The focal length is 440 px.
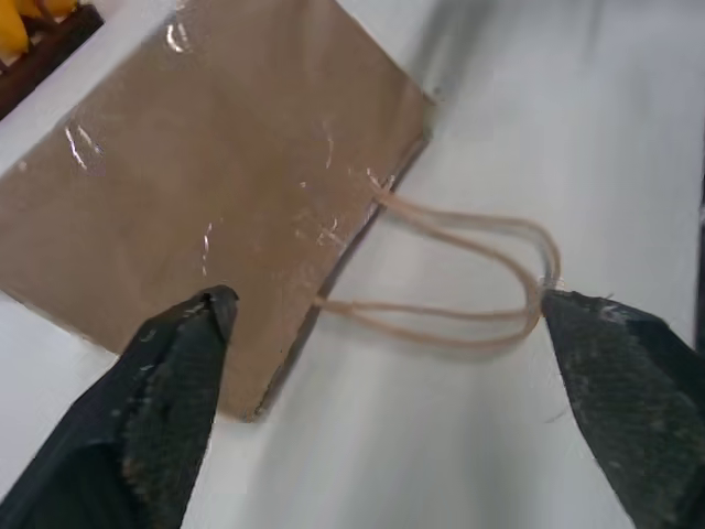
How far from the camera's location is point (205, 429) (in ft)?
0.262

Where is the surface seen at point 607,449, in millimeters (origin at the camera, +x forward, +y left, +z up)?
(76, -45, -31)

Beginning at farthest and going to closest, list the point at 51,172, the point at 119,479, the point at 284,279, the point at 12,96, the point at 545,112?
the point at 12,96 → the point at 545,112 → the point at 284,279 → the point at 51,172 → the point at 119,479

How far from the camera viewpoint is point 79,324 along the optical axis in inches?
6.20

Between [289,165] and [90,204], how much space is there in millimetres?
86

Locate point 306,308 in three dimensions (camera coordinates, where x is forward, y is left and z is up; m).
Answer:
(0.209, 0.022, -0.018)

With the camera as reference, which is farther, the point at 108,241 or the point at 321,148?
the point at 321,148

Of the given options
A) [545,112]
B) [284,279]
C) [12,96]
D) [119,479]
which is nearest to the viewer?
[119,479]

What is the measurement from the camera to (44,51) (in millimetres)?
421

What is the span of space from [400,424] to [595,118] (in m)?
0.198

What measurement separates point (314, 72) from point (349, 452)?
17.7cm

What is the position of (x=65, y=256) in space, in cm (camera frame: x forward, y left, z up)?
(15.7, 10.5, 0.5)

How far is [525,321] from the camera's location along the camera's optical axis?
18.8 cm

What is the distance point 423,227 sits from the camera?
8.90 inches

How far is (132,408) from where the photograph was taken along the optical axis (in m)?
0.061

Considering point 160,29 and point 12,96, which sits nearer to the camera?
point 160,29

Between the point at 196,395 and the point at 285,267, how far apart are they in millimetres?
130

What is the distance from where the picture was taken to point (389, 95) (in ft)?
0.776

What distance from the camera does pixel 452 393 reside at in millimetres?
179

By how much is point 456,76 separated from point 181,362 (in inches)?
10.65

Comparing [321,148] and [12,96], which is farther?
[12,96]

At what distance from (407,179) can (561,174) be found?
0.081 m

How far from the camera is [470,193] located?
23.2cm
